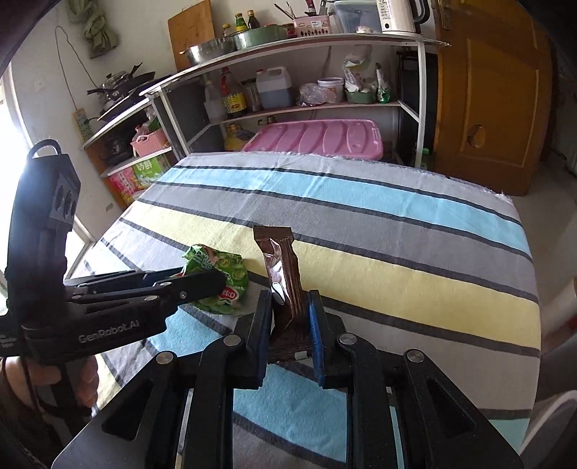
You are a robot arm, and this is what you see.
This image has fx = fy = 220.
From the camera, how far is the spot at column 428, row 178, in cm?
22.0 cm
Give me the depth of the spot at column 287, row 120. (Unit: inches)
40.3 in
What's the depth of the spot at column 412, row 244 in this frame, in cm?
17.0 cm
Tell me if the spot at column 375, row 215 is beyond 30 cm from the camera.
no
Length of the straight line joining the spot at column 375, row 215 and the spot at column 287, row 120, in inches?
40.3 in
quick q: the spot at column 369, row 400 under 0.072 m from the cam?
yes
